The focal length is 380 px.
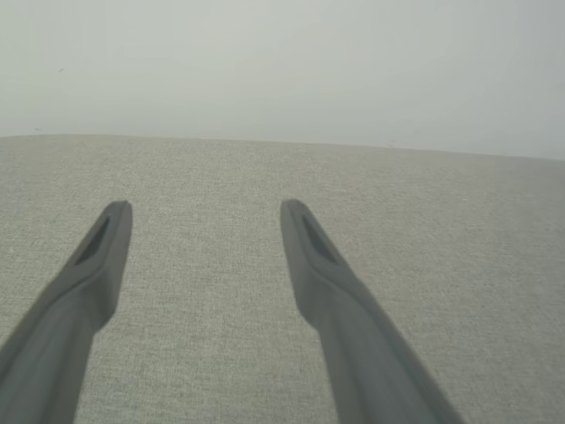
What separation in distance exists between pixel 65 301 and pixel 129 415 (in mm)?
153

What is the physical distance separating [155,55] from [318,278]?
23.82 inches

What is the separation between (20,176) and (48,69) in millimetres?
327

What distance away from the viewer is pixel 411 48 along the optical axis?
2.006ft

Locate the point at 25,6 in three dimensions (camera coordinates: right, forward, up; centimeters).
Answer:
(-40.4, 51.6, 32.7)

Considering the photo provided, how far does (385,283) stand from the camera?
11.27 inches

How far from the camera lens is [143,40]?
1.847 feet

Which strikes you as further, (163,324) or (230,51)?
(230,51)

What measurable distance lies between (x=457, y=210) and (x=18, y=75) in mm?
685

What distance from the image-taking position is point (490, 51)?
62.4cm

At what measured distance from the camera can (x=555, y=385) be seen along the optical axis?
9.51 inches

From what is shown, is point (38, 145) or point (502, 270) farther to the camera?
point (38, 145)

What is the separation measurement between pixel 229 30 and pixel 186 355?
1.674 ft

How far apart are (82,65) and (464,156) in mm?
590

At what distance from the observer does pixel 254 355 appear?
0.23m

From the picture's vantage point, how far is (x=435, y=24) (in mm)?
595

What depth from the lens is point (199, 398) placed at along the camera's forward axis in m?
0.20

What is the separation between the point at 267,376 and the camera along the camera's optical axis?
0.22m

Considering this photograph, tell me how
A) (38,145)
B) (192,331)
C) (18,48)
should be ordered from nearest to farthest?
(192,331)
(38,145)
(18,48)

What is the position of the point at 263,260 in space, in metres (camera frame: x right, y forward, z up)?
(-0.015, 0.288, -0.036)

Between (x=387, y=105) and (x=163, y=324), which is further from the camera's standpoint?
(x=387, y=105)

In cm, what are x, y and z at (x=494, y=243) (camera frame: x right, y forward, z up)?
(17.3, 34.0, -2.5)

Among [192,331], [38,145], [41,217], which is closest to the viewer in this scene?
[192,331]
